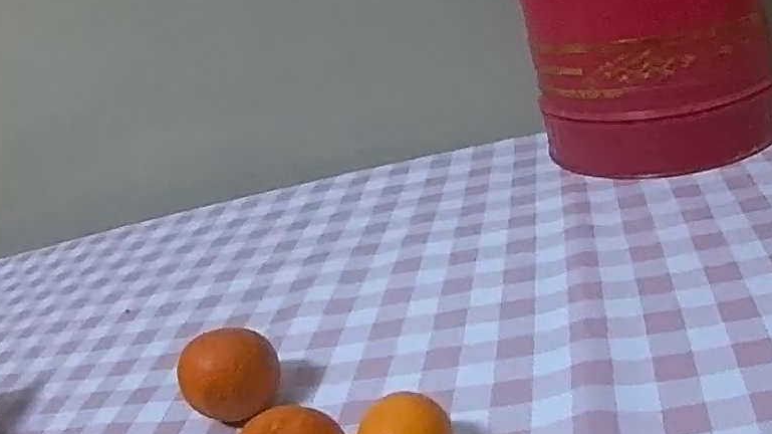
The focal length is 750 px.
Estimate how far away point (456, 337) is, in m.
0.31
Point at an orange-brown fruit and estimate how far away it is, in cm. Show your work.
Pixel: (231, 365)
Endpoints: (228, 328), (228, 422)
Size in the image = 422 - 328 = 94 px
Real size ≈ 3.7 cm
Distance from the camera = focal length * real size / size in the image = 750 * 3.7 / 94 = 29.5 cm
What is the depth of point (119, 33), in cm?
55.8
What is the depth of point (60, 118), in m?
0.60
